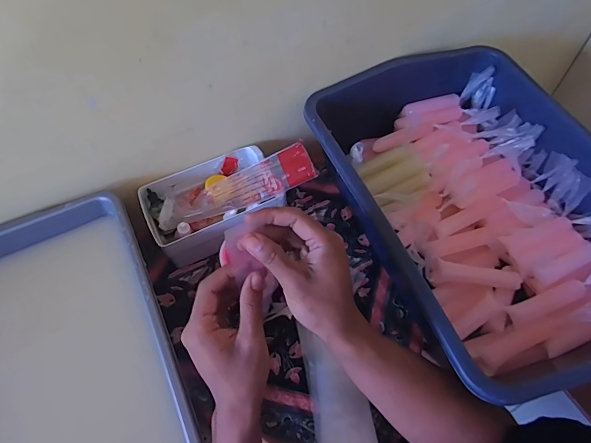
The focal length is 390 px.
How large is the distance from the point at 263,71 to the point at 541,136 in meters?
0.433

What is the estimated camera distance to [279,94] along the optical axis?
56.3 centimetres

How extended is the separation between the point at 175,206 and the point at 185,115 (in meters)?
0.139

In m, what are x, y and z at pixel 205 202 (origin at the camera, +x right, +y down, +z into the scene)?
(-0.134, -0.028, 0.579)

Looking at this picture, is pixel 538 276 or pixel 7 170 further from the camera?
pixel 538 276

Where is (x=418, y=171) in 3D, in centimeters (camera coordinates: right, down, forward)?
(19.1, -7.7, 60.6)

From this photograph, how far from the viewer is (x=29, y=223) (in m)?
0.507

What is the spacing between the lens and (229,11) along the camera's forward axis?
46.1 cm

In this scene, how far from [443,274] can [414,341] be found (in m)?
0.103

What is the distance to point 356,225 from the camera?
63.5cm

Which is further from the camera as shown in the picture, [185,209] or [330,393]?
[185,209]

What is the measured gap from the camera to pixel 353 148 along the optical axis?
1.689ft

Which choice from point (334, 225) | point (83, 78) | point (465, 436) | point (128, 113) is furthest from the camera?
point (334, 225)

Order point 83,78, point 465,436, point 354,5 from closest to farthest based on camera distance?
point 465,436 < point 83,78 < point 354,5

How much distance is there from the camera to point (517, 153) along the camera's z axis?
60.5cm

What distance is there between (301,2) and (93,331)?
1.633ft

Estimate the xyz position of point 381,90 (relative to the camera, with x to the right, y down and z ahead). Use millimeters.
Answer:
(140, -215, 636)

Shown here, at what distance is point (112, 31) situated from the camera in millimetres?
411

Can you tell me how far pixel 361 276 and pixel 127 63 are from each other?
16.29 inches

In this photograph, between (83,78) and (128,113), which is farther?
(128,113)

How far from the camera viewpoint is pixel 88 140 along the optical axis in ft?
1.595

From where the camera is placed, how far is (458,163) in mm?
593

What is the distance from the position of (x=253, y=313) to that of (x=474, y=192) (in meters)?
0.411
